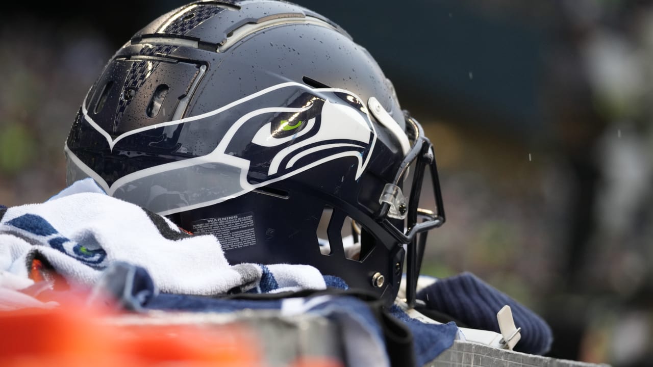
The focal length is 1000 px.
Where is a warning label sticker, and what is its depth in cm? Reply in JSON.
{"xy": [229, 230], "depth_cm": 78.9}
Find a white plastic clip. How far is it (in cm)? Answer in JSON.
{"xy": [508, 328], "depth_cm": 82.8}
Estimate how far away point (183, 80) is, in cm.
79.9
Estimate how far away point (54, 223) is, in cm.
73.0
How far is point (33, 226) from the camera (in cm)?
71.1
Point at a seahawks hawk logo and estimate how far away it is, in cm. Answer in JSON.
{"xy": [245, 148], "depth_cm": 78.8}
